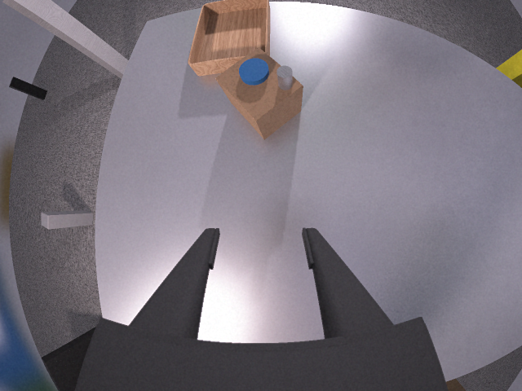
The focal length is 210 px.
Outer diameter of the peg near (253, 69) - 3 cm
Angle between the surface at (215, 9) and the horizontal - 89 deg
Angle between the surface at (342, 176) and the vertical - 90 deg
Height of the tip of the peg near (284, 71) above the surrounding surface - 2 cm
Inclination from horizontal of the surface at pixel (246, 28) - 0 deg
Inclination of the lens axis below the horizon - 82 deg
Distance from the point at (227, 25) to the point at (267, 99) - 20 cm
